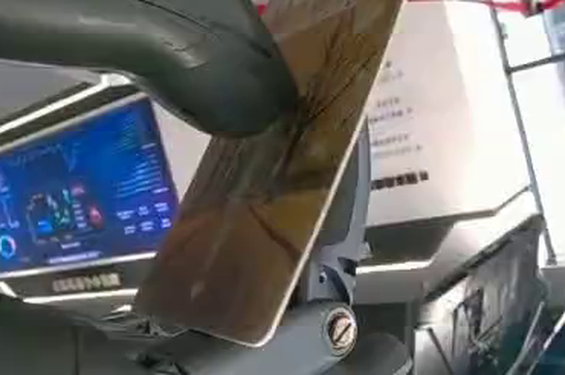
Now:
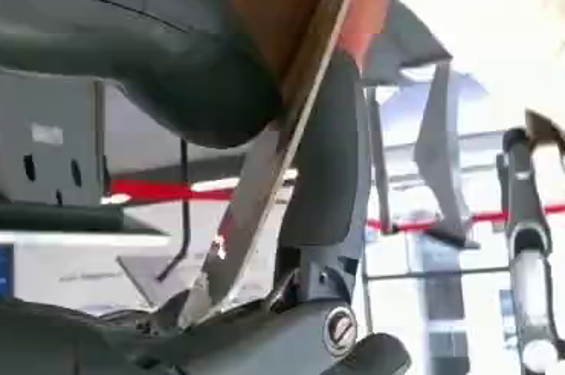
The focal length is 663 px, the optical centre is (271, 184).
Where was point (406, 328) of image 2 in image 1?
[554, 120]
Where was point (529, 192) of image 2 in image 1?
out of view
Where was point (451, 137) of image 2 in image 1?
out of view
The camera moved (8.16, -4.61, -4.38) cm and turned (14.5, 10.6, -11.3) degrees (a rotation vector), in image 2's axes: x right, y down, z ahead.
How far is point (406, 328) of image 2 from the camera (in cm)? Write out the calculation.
In image 1: (554, 120)
Lens distortion: small
Corrected for the turn = (554, 120) rotated by (-14.5, -10.6, 11.3) degrees = (412, 330)
Shift in x = 412 − 406 = 6 px, too small to triangulate
Estimated depth ≈ 462.8 cm
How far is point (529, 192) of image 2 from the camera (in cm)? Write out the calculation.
In image 1: out of view, so can't triangulate
Estimated depth ≈ 161.2 cm
